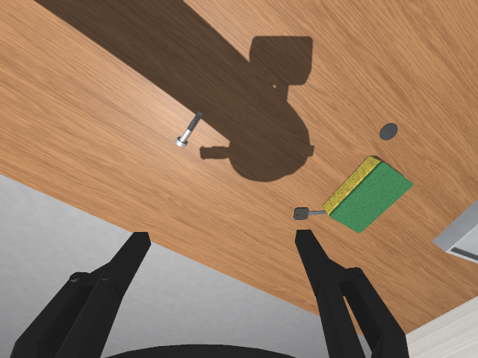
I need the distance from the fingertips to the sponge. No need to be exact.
0.27 metres

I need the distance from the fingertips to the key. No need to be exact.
0.26 metres

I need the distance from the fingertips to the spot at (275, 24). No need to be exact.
0.25 metres

